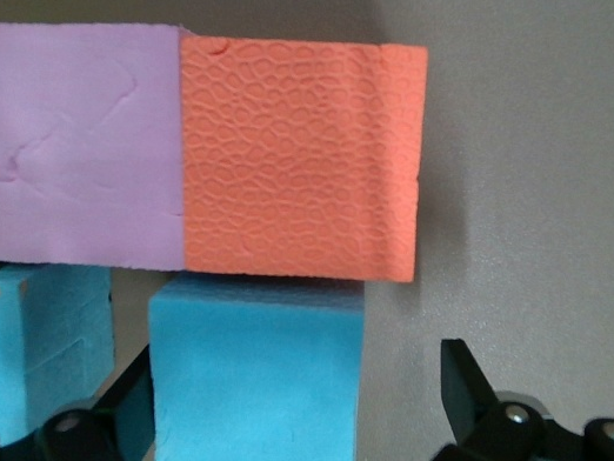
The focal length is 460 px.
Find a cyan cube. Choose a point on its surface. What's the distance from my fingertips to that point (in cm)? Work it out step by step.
Where the fingertips would meet: pixel (307, 346), depth: about 16.4 cm
Cyan cube: pixel (255, 354), depth: about 12.0 cm
Forward = object depth - fingertip depth = 12.0 - 16.4 = -4.4 cm
Right of the fingertips: about -1.1 cm
Down from the fingertips: about -1.4 cm
Straight-line distance = sqrt(forward^2 + right^2 + down^2) = sqrt((-4.4)^2 + (-1.1)^2 + (-1.4)^2) = 4.7 cm
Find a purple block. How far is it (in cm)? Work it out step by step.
Position in the image: (72, 105)
Edges: (71, 25), (71, 262)
Apparent span = 262 - 25 = 237 px
True span: about 6.1 cm
Depth = focal length * true span / apparent span = 460 * 6.1 / 237 = 11.8 cm
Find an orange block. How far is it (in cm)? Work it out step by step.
Position in the image: (302, 131)
Edges: (183, 154), (417, 164)
Apparent span = sqrt((417 - 183)^2 + (164 - 154)^2) = 234 px
True span: about 5.7 cm
Depth = focal length * true span / apparent span = 460 * 5.7 / 234 = 11.2 cm
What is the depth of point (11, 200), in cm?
11.9
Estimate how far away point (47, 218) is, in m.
0.119
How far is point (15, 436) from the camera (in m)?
0.131
